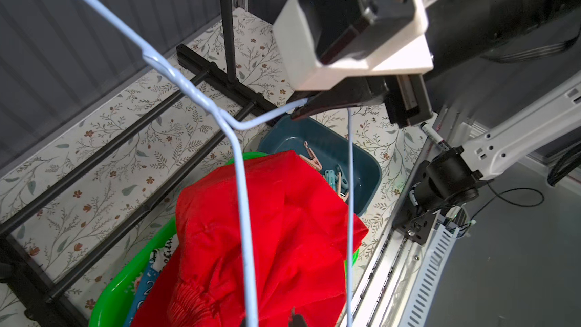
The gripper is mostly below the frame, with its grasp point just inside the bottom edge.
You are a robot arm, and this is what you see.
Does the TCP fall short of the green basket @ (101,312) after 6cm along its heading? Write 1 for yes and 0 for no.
1
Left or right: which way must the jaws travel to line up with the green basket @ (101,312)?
Hmm, left.
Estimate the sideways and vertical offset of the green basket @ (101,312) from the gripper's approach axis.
The gripper should go 22.8cm left and 17.8cm down.
